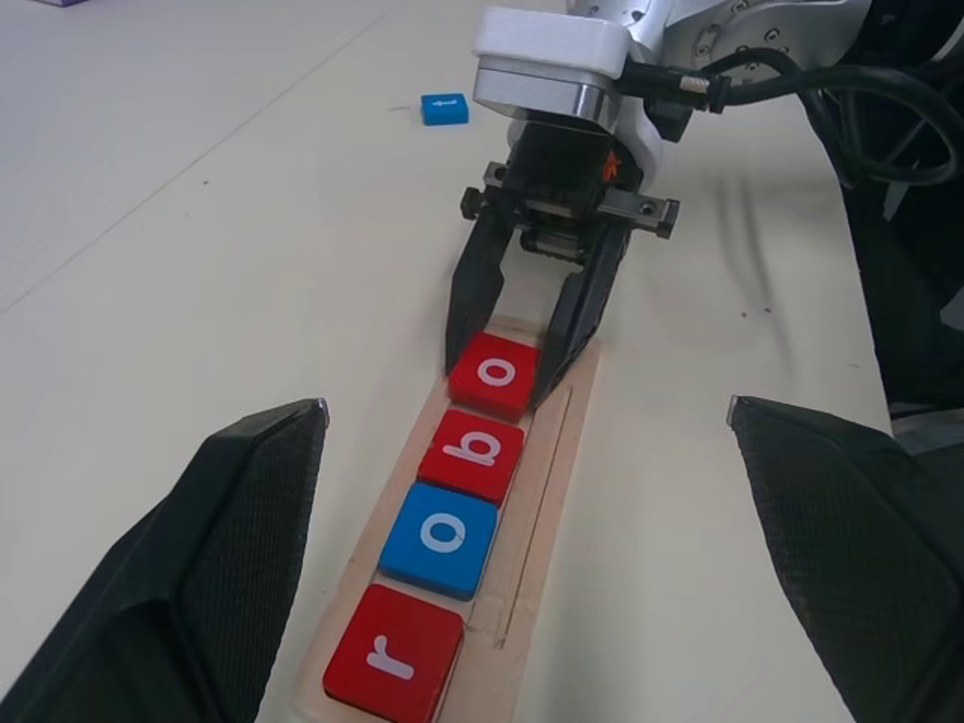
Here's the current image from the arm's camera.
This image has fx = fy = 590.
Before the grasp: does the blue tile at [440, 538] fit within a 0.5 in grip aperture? No.
